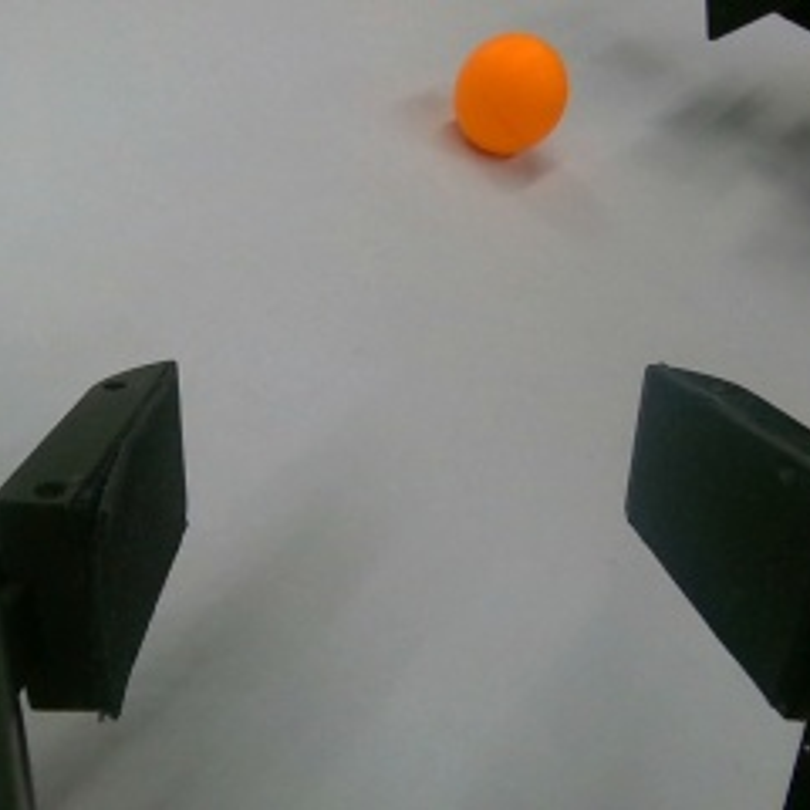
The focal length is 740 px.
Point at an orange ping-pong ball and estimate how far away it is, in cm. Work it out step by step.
Position in the image: (511, 92)
Opposite edges: (471, 54), (548, 131)
Size in the image = sqrt((548 - 471)**2 + (131 - 54)**2) = 109 px
Real size ~ 3.7 cm
Distance from the camera = focal length * real size / size in the image = 740 * 3.7 / 109 = 25.1 cm
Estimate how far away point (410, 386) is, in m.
0.190
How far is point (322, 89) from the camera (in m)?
0.270
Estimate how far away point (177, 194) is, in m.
0.212
